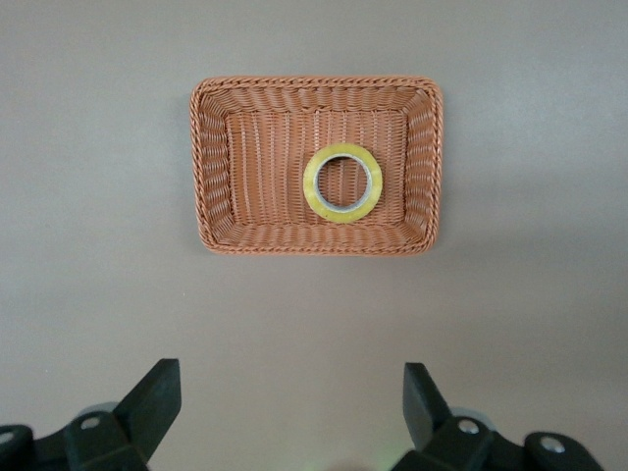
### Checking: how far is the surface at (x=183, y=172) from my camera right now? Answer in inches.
23.7 inches

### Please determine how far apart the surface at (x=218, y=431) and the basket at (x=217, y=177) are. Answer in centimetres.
46.1 centimetres

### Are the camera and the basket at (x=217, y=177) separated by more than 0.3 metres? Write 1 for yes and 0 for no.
1

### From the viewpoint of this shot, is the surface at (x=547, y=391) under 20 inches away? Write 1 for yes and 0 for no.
0

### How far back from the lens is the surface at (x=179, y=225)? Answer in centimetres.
61.9 centimetres

